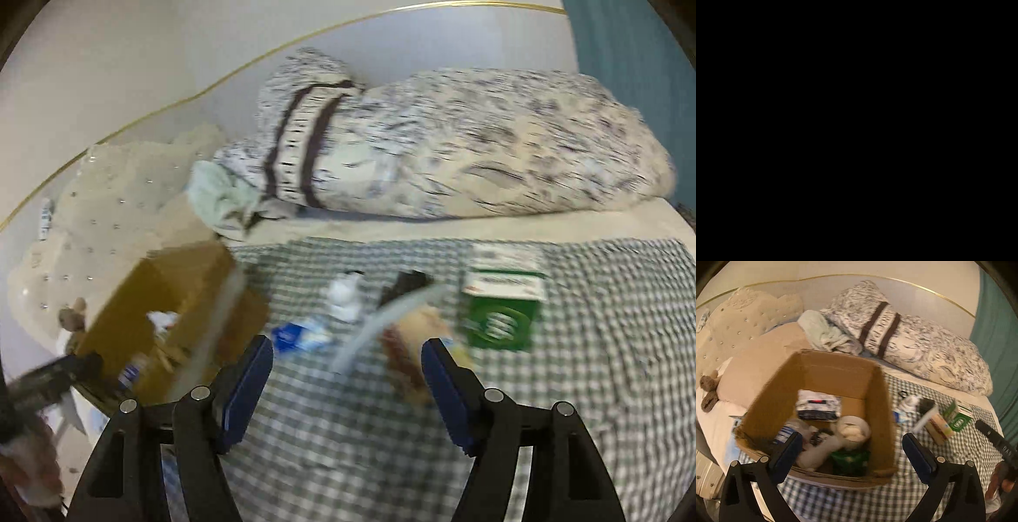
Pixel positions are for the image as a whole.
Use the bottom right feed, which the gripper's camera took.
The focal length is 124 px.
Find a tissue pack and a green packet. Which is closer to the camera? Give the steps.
Tissue pack: at (818, 405), depth ~ 31.1 cm
Green packet: at (850, 459), depth ~ 20.7 cm
Comparison: 20.7 < 31.1
Closer to the camera: green packet
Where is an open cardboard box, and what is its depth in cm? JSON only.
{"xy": [877, 413], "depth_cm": 24.5}
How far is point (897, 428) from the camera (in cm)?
33.1
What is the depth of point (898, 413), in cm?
34.6
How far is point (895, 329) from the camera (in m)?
0.453
